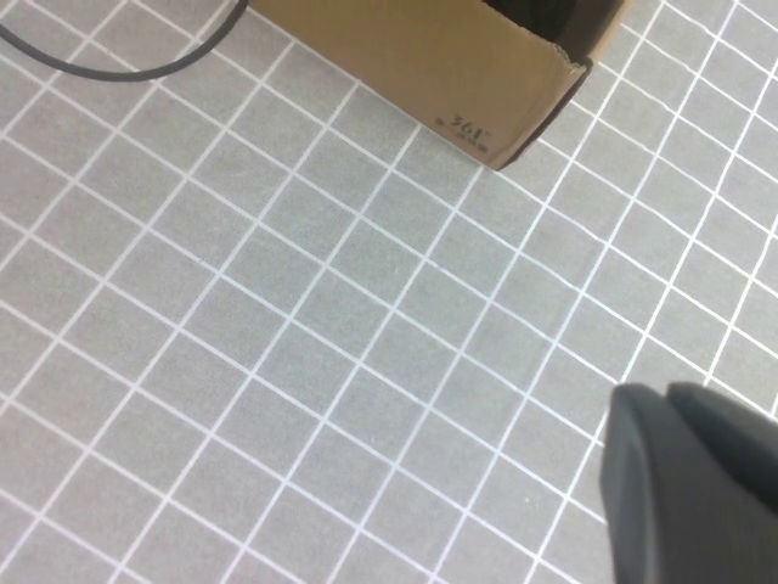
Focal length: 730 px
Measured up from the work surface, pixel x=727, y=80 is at 0.0 centimeters.
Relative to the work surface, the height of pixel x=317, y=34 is 1.8 centimeters.
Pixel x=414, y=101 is 1.9 centimeters above the work surface.
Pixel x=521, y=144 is 4.3 centimeters above the work surface.
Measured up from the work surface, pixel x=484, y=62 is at 9.0 centimeters.
